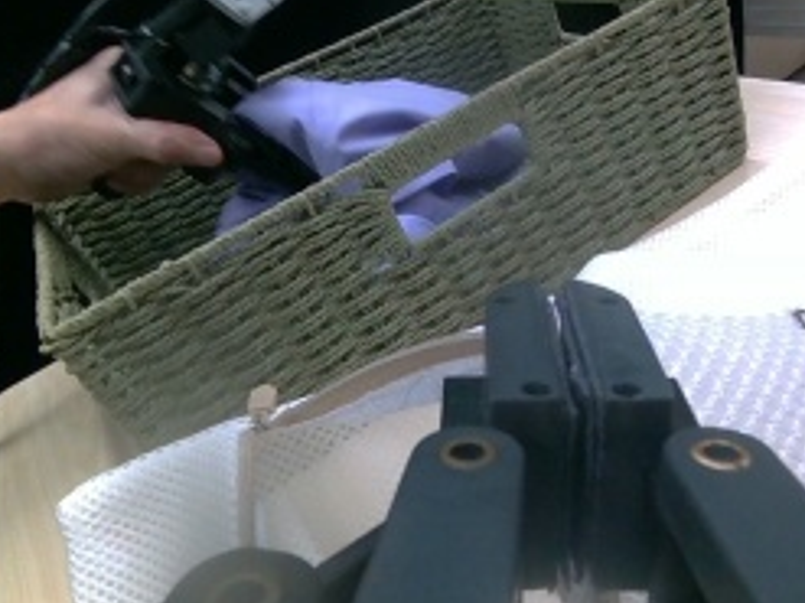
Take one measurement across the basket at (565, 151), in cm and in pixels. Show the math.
Physical size ≈ 37.4 cm
Edges: (44, 350), (729, 32)
Size in the image = √((729 - 44)² + (350 - 32)²) = 755 px
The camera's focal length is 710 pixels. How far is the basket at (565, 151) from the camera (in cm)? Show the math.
Distance = focal length · physical size / size in the image = 710 · 37.4 / 755 = 35.2 cm
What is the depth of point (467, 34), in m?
0.59
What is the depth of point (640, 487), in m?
0.08
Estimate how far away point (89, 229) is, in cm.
48.6
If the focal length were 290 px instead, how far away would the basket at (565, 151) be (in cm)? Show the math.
Distance = focal length · physical size / size in the image = 290 · 37.4 / 755 = 14.4 cm
